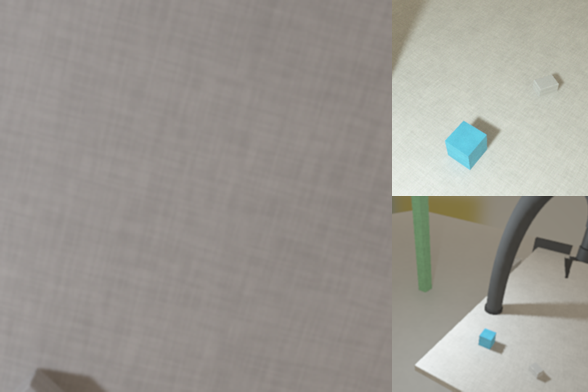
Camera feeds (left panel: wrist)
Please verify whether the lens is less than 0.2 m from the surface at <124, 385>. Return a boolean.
false
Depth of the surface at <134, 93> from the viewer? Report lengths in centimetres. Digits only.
48.0
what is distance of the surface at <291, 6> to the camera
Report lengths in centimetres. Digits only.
47.2
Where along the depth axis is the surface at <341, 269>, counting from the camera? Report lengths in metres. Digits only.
0.497
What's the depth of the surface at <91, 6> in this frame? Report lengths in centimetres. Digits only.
47.2
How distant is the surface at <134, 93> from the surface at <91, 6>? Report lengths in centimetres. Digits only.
4.9
